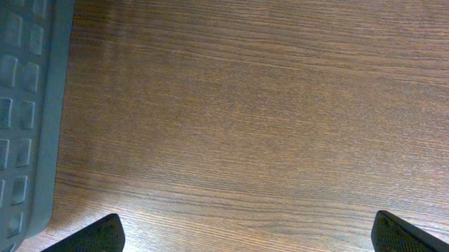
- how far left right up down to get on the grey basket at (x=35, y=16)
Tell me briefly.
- The move is 20.5 cm to the left and 7.0 cm up.
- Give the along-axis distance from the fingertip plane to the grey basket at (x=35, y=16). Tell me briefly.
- About 19.7 cm, forward only.
